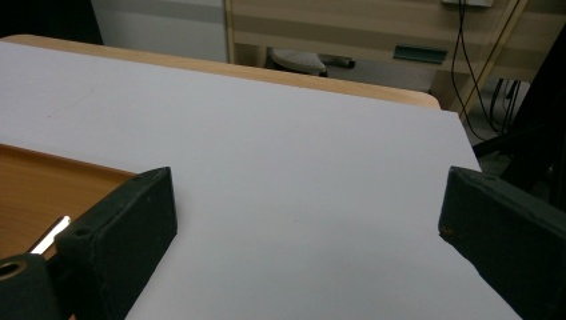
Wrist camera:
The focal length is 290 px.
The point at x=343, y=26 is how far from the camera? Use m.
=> 1.266 meters
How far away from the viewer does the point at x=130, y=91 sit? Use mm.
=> 360 millimeters
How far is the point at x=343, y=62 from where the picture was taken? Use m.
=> 2.057 meters
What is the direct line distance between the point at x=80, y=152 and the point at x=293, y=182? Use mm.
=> 195 millimeters
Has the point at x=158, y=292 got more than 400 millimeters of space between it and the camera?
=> Nope
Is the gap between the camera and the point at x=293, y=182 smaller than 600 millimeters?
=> Yep
